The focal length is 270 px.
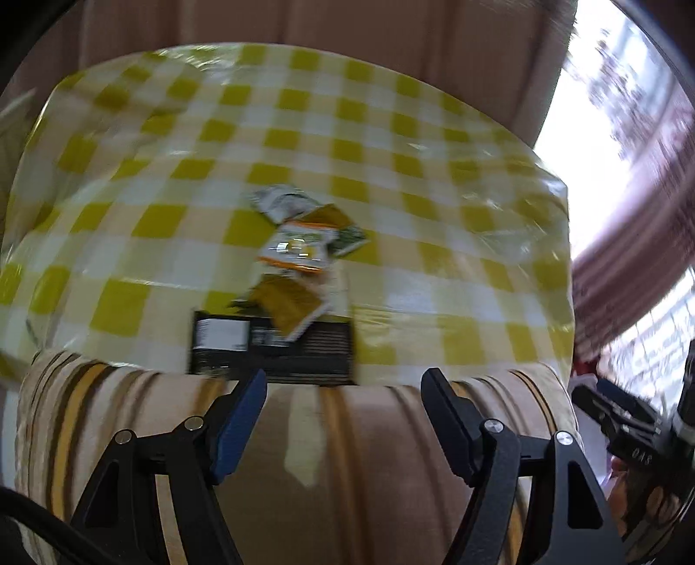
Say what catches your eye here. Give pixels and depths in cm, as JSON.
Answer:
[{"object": "black box", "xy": [269, 348], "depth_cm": 18.9}, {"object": "checked tablecloth", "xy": [435, 174], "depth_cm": 43.5}, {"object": "striped cushion", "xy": [369, 435], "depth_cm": 12.7}]

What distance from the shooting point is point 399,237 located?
0.32 metres

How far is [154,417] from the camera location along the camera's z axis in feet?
0.35

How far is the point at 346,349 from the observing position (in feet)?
0.68

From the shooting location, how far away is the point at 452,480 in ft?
0.35

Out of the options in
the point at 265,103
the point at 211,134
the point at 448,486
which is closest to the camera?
the point at 448,486

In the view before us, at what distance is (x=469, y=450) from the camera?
0.07 m

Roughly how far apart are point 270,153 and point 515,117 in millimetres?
526

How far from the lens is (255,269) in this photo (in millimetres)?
239

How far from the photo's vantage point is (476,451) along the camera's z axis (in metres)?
0.07

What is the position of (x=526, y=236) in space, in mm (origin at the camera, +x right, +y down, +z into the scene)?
(300, -103, 358)

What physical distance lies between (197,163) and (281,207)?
173 mm

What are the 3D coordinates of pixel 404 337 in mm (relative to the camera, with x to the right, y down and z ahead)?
(57, 36, 244)

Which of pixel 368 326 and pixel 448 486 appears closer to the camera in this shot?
pixel 448 486

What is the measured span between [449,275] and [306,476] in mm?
280

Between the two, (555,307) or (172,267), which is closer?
(172,267)

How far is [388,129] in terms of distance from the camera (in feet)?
1.44

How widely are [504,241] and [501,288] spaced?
0.10 m
